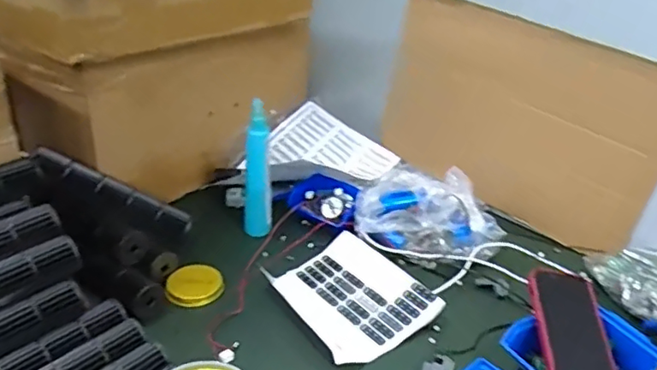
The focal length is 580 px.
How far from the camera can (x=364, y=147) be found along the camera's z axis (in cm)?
112.2

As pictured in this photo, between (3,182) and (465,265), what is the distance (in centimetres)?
59.9

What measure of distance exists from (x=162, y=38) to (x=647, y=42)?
72.3cm

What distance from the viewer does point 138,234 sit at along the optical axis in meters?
0.743

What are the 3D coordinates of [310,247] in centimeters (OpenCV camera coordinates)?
(-2.7, 9.4, 86.6)

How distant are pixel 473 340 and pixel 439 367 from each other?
90 mm

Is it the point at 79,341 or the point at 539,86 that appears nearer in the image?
the point at 79,341

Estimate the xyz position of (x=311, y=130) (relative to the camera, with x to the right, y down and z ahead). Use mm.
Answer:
(-32, -103, 1106)

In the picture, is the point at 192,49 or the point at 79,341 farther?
the point at 192,49

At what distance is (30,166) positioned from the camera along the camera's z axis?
0.710 m

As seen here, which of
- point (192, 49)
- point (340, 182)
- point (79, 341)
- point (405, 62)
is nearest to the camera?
point (79, 341)

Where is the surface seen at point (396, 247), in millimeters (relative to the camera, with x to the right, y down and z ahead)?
(100, 91, 852)

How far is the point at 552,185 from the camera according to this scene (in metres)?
0.955

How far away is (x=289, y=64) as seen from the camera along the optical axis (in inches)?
41.48

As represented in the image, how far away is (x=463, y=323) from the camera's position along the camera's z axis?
745 millimetres

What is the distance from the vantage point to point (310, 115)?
3.702 feet

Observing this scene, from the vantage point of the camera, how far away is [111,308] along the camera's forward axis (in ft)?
2.196

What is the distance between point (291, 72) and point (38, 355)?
2.122 feet

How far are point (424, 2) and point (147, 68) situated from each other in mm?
483

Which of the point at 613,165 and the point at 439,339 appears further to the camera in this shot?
the point at 613,165

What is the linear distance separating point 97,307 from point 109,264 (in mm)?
77

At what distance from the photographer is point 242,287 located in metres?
0.786

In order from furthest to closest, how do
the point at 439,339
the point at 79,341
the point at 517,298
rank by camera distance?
the point at 517,298, the point at 439,339, the point at 79,341
